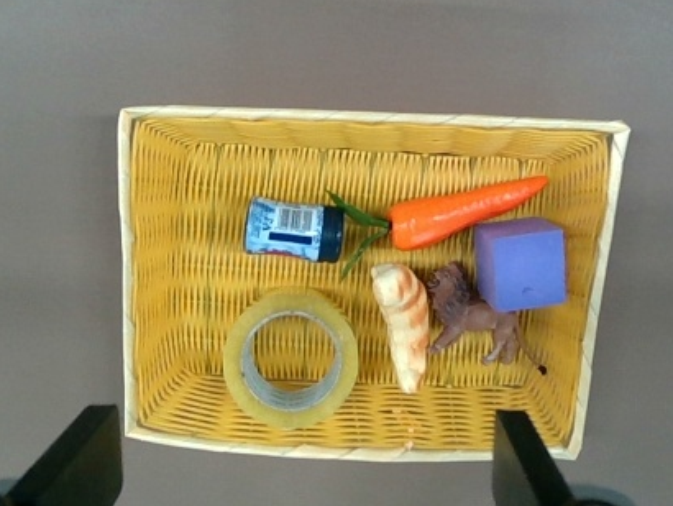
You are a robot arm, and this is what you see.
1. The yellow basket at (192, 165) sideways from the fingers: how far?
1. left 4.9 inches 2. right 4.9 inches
1.
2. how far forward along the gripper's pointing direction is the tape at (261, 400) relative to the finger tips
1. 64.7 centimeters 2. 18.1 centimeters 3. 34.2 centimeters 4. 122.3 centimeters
3.
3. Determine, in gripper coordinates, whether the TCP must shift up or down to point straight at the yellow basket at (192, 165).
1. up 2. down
1.
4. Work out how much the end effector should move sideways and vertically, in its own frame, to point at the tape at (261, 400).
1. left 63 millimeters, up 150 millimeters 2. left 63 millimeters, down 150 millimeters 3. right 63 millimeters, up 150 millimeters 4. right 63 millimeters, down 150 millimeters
2.
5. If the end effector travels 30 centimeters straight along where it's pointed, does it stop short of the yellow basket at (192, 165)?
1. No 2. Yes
2.
